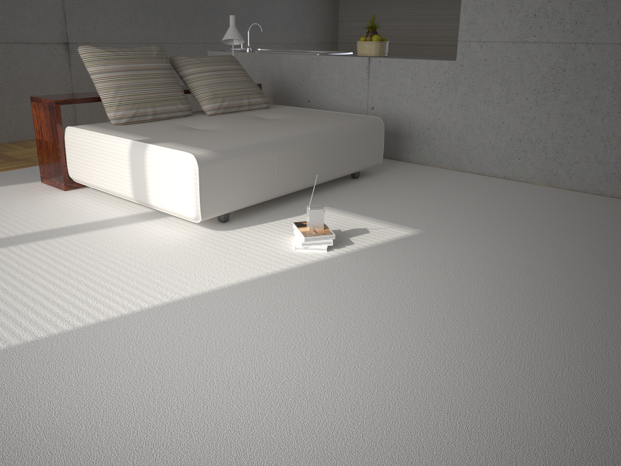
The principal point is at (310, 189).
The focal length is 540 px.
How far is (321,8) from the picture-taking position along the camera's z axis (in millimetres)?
9975

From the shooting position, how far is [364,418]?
177 cm

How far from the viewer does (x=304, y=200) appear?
4104mm

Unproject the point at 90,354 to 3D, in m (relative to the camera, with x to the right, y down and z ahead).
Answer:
(-0.86, 0.64, 2.10)

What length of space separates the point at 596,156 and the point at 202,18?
576 centimetres

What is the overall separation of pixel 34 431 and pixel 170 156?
1.91 metres

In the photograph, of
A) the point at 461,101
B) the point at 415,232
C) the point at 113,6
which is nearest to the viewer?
the point at 415,232

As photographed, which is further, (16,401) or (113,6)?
(113,6)

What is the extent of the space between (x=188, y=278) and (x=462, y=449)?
1.60m

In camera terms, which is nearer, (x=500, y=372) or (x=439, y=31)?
(x=500, y=372)

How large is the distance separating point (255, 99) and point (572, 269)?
3199 millimetres

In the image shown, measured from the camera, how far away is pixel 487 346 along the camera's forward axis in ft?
7.19

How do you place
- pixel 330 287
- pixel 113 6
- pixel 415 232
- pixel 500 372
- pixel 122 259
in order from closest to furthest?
pixel 500 372 → pixel 330 287 → pixel 122 259 → pixel 415 232 → pixel 113 6

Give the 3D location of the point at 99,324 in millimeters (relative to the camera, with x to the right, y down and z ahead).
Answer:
(-908, 581, 2310)

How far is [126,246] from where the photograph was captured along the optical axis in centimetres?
317

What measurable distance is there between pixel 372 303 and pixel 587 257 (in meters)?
1.44

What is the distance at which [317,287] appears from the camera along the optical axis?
2685 millimetres

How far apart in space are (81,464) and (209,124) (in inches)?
122

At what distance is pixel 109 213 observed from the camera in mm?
3750

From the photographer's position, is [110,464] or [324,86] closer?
[110,464]

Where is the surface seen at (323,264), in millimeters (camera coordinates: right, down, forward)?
(72, 409, 2959)

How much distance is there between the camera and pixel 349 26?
1032 cm

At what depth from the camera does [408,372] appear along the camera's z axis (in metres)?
2.01
